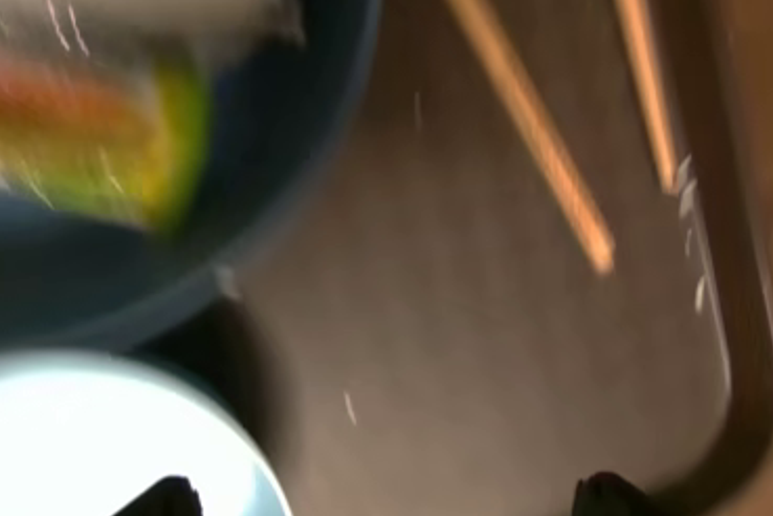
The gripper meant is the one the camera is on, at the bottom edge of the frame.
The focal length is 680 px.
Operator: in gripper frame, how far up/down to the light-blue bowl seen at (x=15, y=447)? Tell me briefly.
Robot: The gripper should go 5.8 cm down.
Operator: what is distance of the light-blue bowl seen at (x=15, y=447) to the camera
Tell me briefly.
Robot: Approximately 19.2 cm.
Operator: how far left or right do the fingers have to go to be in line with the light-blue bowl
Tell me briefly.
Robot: Something like 10.4 cm left.
